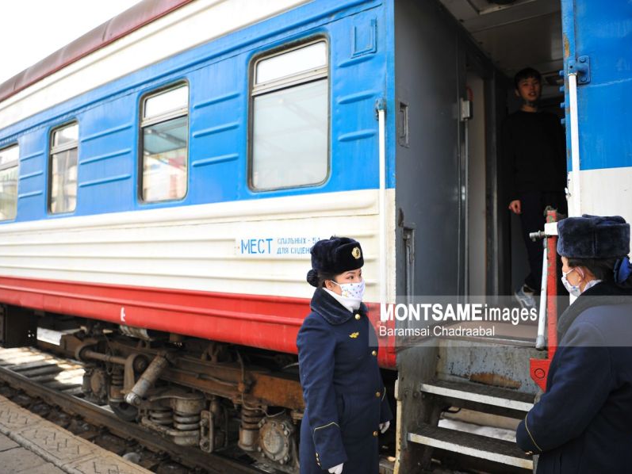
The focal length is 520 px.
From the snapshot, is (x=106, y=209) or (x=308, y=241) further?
(x=106, y=209)

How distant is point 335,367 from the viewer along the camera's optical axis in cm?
212

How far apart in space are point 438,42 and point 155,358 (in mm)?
3286

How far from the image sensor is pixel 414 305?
2918 mm

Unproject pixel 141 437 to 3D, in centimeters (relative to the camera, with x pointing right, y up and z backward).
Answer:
(-154, -177, -458)

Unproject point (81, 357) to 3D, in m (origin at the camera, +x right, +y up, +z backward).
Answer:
(-2.35, -1.20, -5.18)

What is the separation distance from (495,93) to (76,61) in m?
3.81

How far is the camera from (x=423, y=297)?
3.08 metres

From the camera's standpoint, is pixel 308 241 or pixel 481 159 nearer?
pixel 308 241

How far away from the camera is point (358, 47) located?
2.84 meters

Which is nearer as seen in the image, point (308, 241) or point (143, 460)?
point (308, 241)

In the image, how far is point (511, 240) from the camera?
14.5ft

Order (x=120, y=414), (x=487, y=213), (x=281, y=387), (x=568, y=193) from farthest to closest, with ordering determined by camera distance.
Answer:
(x=120, y=414), (x=487, y=213), (x=281, y=387), (x=568, y=193)

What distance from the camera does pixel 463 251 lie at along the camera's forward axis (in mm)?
3724

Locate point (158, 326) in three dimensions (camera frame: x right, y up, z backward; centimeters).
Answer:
(-117, -67, -386)

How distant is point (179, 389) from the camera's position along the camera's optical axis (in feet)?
14.4

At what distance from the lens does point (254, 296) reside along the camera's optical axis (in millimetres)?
3201

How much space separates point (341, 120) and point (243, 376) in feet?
6.41

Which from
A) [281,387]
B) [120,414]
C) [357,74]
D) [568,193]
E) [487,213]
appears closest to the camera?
[568,193]

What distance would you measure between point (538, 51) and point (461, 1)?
3.43ft

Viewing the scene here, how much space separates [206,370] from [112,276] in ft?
3.67

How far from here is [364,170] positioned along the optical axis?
2.78 m

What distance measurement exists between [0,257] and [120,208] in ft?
9.16
